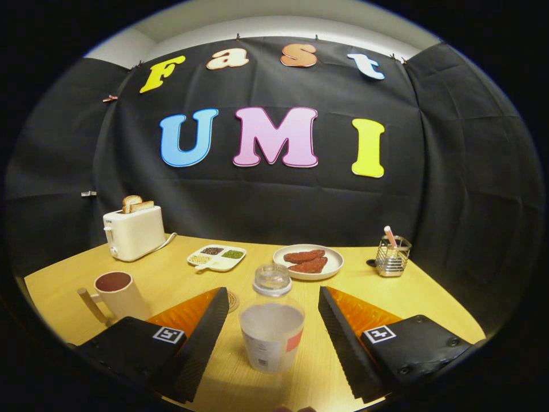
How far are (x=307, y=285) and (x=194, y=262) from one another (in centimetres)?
30.3

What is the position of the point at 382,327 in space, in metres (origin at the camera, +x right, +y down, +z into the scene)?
(0.054, 0.069, 0.062)

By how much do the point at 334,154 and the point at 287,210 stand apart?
32.0cm

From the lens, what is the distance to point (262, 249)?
584 millimetres

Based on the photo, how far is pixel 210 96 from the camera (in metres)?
0.70

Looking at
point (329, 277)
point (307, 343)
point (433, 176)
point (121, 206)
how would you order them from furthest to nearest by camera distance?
1. point (121, 206)
2. point (433, 176)
3. point (329, 277)
4. point (307, 343)

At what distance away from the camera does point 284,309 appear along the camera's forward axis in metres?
0.14

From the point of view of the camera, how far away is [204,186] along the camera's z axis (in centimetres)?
74.6

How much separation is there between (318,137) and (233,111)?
0.39 meters

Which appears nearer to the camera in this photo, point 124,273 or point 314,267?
point 124,273

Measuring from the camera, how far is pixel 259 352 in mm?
132

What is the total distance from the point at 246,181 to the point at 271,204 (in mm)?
147

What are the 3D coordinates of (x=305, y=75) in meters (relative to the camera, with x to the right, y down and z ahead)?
(0.142, -0.710, 0.664)

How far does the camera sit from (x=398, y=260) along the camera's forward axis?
15.51 inches

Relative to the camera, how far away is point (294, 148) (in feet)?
2.33

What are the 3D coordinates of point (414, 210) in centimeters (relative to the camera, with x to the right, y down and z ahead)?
(67.0, 1.8, 71.3)

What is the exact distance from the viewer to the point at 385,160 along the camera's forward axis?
0.69 metres

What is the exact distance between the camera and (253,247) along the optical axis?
0.60m

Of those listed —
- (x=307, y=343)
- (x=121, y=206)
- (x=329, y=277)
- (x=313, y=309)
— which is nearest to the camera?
(x=307, y=343)

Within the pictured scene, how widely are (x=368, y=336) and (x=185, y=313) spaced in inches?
4.19

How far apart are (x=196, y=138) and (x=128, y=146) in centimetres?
45.1

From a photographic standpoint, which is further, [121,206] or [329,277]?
[121,206]

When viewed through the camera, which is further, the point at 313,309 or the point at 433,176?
the point at 433,176
